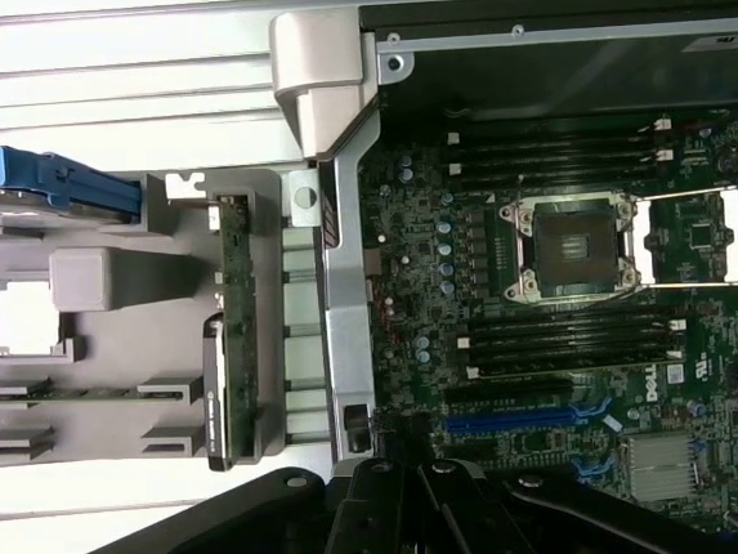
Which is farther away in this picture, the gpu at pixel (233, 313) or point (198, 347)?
point (198, 347)
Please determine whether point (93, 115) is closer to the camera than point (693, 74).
no
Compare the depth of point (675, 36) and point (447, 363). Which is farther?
point (447, 363)
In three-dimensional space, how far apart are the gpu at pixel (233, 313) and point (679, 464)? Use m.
0.325 meters
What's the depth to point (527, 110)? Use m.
0.331 meters
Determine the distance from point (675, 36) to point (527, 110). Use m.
0.120 meters
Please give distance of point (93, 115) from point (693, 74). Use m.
0.393 meters
